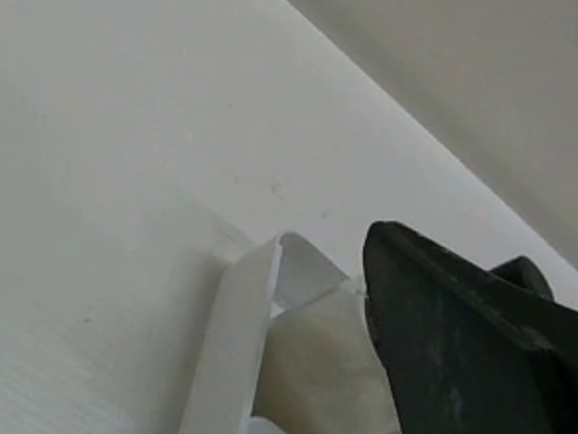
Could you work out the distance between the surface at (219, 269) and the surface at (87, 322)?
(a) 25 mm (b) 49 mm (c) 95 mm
c
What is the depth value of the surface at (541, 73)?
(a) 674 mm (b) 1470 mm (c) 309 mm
a
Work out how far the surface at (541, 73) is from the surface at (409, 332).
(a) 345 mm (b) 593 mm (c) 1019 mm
b
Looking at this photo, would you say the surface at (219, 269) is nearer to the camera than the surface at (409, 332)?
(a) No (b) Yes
a
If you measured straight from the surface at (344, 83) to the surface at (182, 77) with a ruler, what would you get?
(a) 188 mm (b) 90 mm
a
